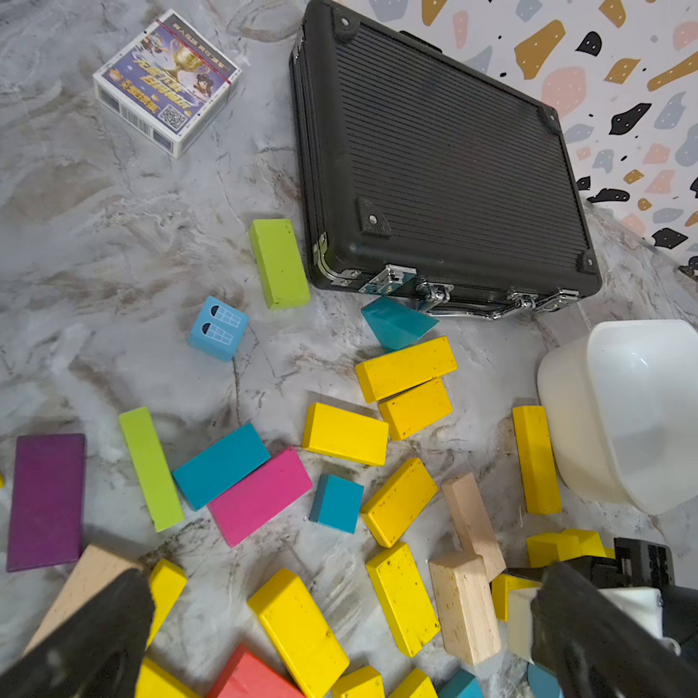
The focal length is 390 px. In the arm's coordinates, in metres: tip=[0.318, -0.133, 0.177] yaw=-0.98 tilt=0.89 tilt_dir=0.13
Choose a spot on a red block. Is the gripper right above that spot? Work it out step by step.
Red block: at (244, 670)
Going straight down, the gripper lands at: (212, 532)
Error right in the image ≈ 0.021 m
Error up in the image ≈ -0.066 m
Image right, in the arm's axes = (cos(yaw), sin(yaw)) = (cos(-0.98), sin(-0.98)) = (0.557, -0.830)
Image up, in the arm's axes = (-sin(yaw), cos(yaw)) = (0.830, 0.557)
Move = error right × image right + error up × image up = 0.021 × (0.557, -0.830) + (-0.066) × (0.830, 0.557) = (-0.043, -0.054) m
Target = tip + move = (0.318, -0.133) + (-0.043, -0.054) = (0.275, -0.187) m
Length of the move = √((-0.043)² + (-0.054)²) = 0.069 m
Lined up (within 0.02 m)? 0.069 ≥ 0.02, so no
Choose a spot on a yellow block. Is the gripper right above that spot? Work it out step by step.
Yellow block: at (287, 612)
Going straight down, the gripper lands at: (212, 532)
Error right in the image ≈ 0.039 m
Error up in the image ≈ -0.038 m
Image right, in the arm's axes = (cos(yaw), sin(yaw)) = (cos(-0.98), sin(-0.98)) = (0.557, -0.830)
Image up, in the arm's axes = (-sin(yaw), cos(yaw)) = (0.830, 0.557)
Move = error right × image right + error up × image up = 0.039 × (0.557, -0.830) + (-0.038) × (0.830, 0.557) = (-0.010, -0.054) m
Target = tip + move = (0.318, -0.133) + (-0.010, -0.054) = (0.308, -0.187) m
Length of the move = √((-0.010)² + (-0.054)²) = 0.055 m
Lined up (within 0.02 m)? 0.055 ≥ 0.02, so no
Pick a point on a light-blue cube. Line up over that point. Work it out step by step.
Light-blue cube: at (221, 323)
Going straight down, the gripper lands at: (212, 532)
Error right in the image ≈ -0.009 m (measured parallel to the ground, though from here the point appears right of the landing spot)
Error up in the image ≈ 0.116 m
Image right, in the arm's axes = (cos(yaw), sin(yaw)) = (cos(-0.98), sin(-0.98)) = (0.557, -0.830)
Image up, in the arm's axes = (-sin(yaw), cos(yaw)) = (0.830, 0.557)
Move = error right × image right + error up × image up = -0.009 × (0.557, -0.830) + 0.116 × (0.830, 0.557) = (0.091, 0.072) m
Target = tip + move = (0.318, -0.133) + (0.091, 0.072) = (0.409, -0.061) m
Length of the move = √(0.091² + 0.072²) = 0.116 m
Lined up before the move (within 0.02 m)? 0.116 ≥ 0.02, so no
